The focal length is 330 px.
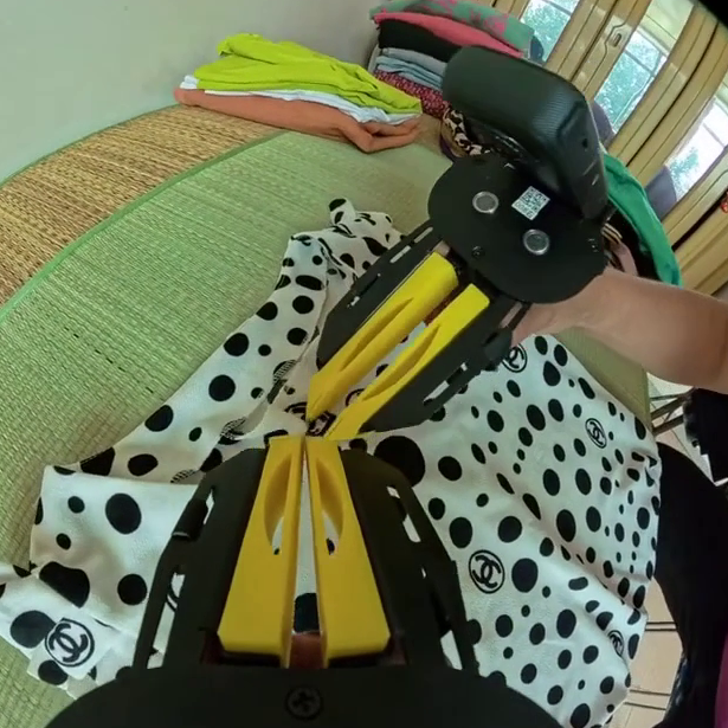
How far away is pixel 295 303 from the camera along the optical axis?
0.843ft

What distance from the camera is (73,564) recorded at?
105mm

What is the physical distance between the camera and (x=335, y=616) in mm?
55

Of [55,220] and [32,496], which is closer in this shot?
[32,496]

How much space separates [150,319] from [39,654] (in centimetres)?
23.5

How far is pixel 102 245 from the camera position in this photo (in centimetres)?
24.1

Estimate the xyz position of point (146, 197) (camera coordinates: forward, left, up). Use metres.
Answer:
(0.294, 0.218, 0.195)

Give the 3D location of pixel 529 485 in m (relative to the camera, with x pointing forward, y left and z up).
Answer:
(0.248, -0.141, -0.092)

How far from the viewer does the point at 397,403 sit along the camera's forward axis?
5.91 inches

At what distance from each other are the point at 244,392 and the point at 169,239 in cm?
17.9

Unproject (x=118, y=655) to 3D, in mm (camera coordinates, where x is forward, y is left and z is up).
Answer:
(93, 125, -144)

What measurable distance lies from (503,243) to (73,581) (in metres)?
0.261

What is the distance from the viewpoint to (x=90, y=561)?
11.2 centimetres

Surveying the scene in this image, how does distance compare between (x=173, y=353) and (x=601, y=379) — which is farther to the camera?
(x=601, y=379)

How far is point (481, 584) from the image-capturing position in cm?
18.9

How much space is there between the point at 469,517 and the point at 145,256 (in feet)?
1.100

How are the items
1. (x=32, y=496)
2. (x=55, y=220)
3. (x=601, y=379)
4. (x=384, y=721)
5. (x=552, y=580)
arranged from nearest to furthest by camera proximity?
(x=384, y=721) < (x=32, y=496) < (x=552, y=580) < (x=55, y=220) < (x=601, y=379)

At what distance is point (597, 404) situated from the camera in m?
0.318

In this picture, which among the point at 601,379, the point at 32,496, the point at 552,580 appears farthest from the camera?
the point at 601,379

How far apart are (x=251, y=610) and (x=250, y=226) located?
326mm

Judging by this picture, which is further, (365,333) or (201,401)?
(201,401)

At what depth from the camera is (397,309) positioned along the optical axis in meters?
0.163

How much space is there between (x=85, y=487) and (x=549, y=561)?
322mm
